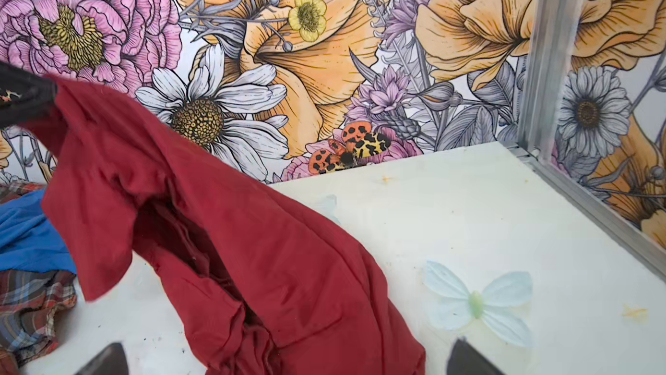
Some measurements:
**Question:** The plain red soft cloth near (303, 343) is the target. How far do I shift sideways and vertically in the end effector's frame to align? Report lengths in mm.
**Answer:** right: 17; down: 161

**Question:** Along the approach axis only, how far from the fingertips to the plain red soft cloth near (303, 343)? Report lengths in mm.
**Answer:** 127

